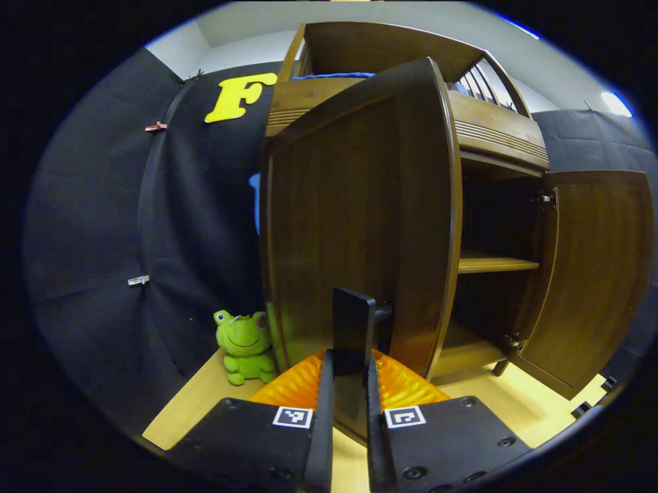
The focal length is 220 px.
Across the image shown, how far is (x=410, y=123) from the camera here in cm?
11.6

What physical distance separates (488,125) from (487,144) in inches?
2.16

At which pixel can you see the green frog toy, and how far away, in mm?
(245, 346), 444 mm

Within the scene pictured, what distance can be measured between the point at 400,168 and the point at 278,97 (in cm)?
31.5

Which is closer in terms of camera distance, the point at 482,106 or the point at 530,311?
the point at 482,106

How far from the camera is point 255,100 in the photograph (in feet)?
2.211

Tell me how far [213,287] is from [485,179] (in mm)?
1029

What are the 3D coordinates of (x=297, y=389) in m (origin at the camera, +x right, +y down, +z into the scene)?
(-0.016, 0.076, 0.082)

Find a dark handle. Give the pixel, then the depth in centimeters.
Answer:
(355, 329), 10.6 centimeters

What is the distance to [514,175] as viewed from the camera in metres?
0.329

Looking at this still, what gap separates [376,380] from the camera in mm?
86

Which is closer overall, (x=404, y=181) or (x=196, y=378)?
(x=404, y=181)

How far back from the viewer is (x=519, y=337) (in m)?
0.323

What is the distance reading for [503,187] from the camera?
1.384 feet

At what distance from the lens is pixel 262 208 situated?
32.5 centimetres

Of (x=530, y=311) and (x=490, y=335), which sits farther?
(x=490, y=335)

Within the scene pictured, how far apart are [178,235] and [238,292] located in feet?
1.169

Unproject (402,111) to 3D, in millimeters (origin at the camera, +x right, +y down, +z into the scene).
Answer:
(49, -108, 119)

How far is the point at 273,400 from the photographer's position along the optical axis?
0.072 meters
